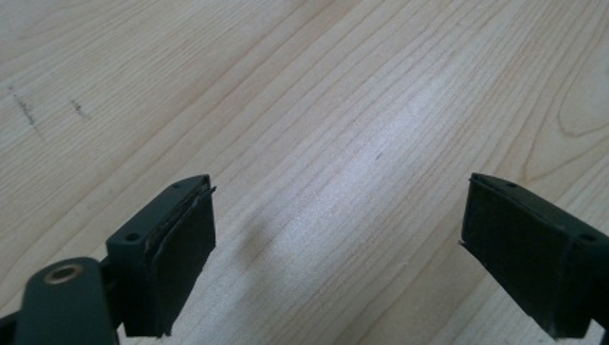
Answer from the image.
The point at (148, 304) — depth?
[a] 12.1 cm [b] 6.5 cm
b
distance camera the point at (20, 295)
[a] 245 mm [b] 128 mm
b
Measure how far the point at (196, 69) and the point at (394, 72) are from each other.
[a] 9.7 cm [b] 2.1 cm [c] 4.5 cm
a
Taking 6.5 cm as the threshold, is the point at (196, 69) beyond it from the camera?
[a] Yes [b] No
a
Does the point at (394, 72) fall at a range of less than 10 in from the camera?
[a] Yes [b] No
a
